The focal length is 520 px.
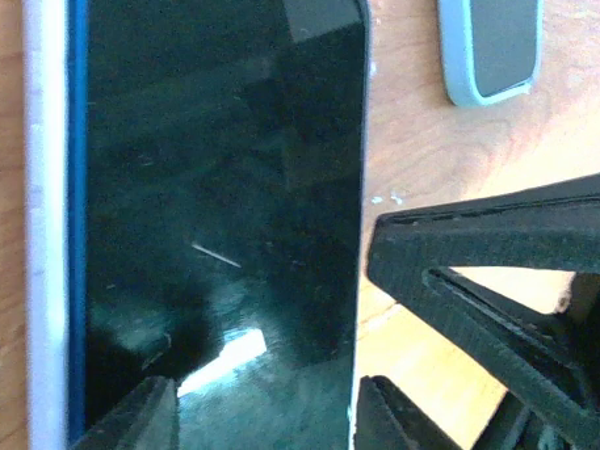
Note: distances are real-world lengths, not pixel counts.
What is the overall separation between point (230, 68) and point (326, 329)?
0.071 m

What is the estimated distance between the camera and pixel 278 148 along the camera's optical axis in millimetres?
119

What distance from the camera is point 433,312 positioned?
13.4 centimetres

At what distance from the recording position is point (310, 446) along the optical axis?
13.5cm

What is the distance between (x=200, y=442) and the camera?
107 mm

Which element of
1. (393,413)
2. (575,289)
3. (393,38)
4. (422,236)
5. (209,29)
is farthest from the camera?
(393,38)

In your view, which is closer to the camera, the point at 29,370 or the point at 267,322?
the point at 29,370

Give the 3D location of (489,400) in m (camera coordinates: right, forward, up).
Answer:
(0.098, 0.274, -0.091)

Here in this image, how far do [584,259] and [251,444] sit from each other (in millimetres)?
84

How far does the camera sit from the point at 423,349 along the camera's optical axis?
8.38 inches

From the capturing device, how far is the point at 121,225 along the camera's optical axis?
91 mm

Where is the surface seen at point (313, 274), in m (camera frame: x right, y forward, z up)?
(0.003, 0.132, -0.013)

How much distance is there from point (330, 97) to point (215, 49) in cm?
3.4

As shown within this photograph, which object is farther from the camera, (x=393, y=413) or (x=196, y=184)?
(x=196, y=184)

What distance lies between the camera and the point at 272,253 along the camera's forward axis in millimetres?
121

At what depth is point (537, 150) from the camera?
298 millimetres

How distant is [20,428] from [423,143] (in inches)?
6.34

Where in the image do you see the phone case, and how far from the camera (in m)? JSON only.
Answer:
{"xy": [47, 234], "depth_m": 0.084}
